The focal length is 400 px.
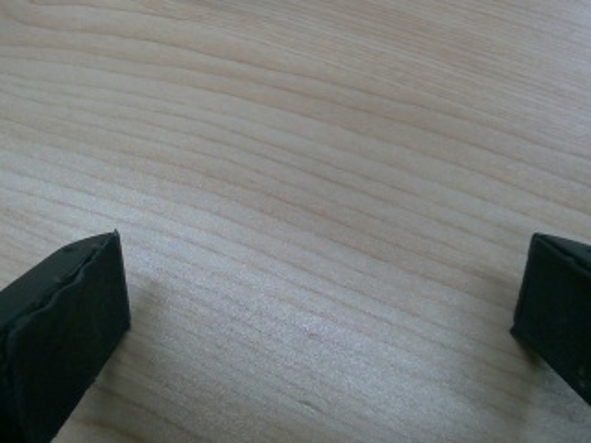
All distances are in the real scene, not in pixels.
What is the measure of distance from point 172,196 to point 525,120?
10.8 cm

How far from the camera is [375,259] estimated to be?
4.08 inches

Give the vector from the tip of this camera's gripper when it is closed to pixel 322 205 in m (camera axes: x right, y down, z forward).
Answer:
(0.001, -0.011, -0.002)

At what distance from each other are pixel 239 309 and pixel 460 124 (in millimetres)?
86

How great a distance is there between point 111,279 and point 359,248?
59 mm

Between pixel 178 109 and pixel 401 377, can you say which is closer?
pixel 401 377

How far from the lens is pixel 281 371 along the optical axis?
9.2 centimetres

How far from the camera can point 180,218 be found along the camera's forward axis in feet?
0.36

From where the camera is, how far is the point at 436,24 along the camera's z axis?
144 millimetres

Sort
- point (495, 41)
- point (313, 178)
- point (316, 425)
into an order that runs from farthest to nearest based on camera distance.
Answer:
point (495, 41) > point (313, 178) > point (316, 425)

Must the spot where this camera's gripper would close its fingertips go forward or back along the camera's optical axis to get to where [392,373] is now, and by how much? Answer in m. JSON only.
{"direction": "back", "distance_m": 0.021}

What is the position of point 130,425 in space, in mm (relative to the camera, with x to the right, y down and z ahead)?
(-36, 45, 87)

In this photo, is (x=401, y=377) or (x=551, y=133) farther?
(x=551, y=133)

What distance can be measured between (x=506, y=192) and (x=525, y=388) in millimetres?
51

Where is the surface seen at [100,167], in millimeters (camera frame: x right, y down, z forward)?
(-57, -16, 115)

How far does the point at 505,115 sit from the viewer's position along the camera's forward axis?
4.93 inches

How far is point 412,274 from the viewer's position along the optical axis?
102mm

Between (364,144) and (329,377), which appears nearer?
(329,377)

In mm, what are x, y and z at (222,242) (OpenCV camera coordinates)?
(-19, 6, 106)

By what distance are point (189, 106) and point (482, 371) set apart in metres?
0.11

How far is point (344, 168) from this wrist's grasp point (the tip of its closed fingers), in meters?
0.02

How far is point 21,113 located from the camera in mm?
124

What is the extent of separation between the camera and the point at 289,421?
0.287ft

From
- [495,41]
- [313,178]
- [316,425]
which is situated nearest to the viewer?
[316,425]

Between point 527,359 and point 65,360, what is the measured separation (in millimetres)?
96

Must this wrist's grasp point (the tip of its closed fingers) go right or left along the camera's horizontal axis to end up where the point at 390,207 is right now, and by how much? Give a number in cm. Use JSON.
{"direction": "right", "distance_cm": 2.0}

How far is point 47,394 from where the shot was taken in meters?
0.06
